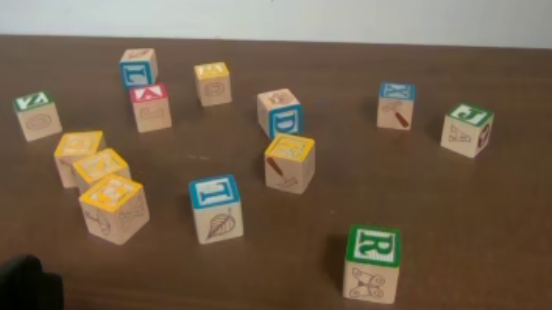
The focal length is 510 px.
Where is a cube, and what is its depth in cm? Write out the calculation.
Pixel: (214, 193)
Opposite edges: (212, 178), (222, 238)
Span in the image = √((222 - 212)² + (238 - 178)²) = 61 px
Real span ≈ 4.0 cm
Depth = focal length · real span / span in the image = 510 · 4.0 / 61 = 33.4 cm
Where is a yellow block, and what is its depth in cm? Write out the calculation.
Pixel: (290, 147)
Opposite edges: (270, 144), (311, 150)
Span in the image = √((311 - 270)² + (150 - 144)²) = 41 px
Real span ≈ 3.2 cm
Depth = focal length · real span / span in the image = 510 · 3.2 / 41 = 39.8 cm
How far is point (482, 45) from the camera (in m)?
0.636
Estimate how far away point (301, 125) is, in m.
0.452
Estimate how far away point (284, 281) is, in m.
0.311
